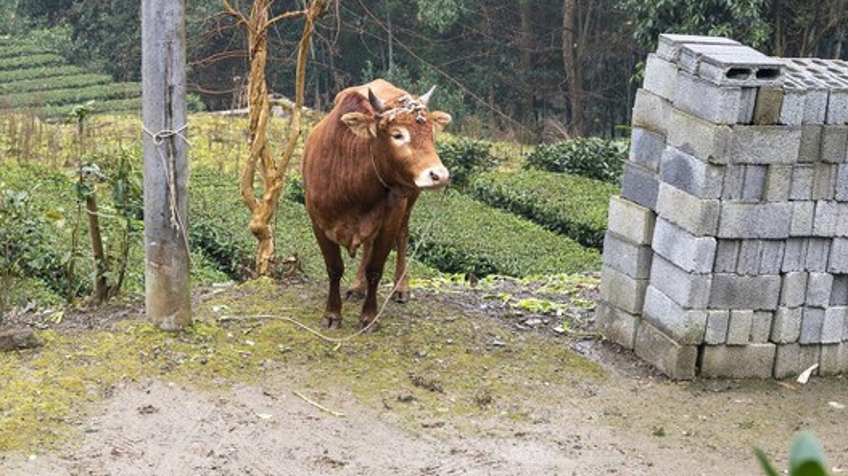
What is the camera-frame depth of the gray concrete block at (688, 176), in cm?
678.5
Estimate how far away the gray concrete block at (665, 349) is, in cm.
709.0
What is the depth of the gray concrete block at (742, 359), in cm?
702.0
